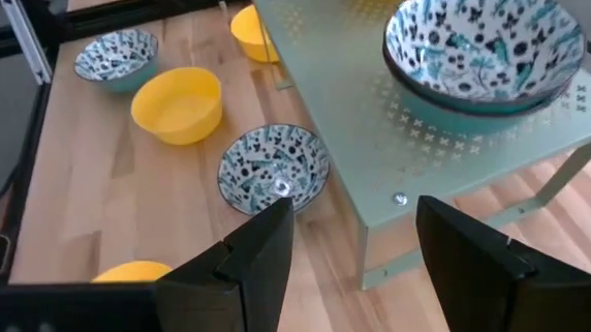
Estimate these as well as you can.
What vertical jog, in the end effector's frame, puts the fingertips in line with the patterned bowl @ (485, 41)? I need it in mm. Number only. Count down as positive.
-46
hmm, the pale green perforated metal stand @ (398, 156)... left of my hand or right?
right
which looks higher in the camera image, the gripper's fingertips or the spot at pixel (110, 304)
The gripper's fingertips.
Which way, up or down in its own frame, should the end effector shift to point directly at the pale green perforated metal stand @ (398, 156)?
down
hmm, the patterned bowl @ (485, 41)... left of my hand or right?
right
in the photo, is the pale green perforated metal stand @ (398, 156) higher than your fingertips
Yes.
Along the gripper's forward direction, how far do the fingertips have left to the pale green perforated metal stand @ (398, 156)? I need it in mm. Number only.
132
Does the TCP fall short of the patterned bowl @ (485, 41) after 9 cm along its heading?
Yes.
